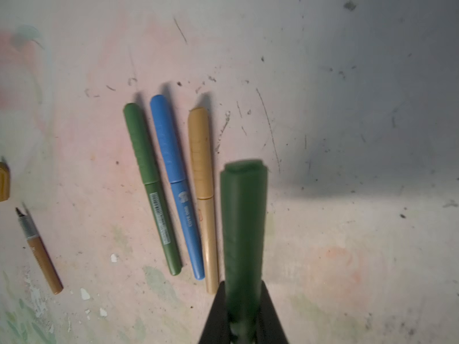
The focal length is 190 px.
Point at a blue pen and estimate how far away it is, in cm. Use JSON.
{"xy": [163, 121], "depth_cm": 14.0}
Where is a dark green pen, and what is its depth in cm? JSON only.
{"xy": [136, 125], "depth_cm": 15.1}
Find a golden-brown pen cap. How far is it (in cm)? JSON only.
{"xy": [198, 122], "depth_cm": 12.9}
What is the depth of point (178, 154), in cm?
14.7
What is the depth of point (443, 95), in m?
0.09
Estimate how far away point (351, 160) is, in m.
0.11
